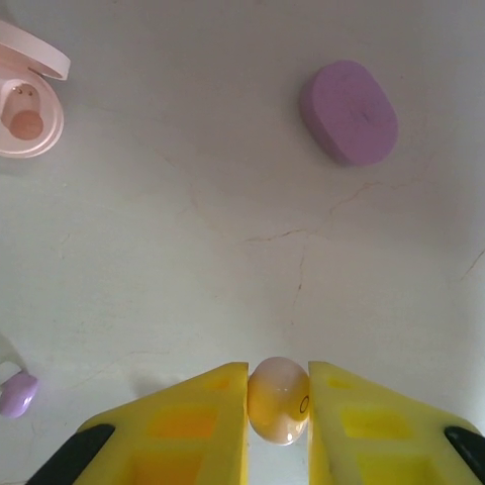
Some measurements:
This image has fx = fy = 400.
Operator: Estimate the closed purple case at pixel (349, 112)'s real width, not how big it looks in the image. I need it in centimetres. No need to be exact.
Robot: It measures about 4 centimetres.
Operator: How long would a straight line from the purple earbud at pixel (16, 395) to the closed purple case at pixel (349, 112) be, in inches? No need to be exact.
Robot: Close to 9 inches.
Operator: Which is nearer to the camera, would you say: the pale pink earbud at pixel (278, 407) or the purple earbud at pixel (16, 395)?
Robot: I'd say the pale pink earbud.
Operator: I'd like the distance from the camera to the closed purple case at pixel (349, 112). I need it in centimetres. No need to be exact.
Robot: That's 21 centimetres.
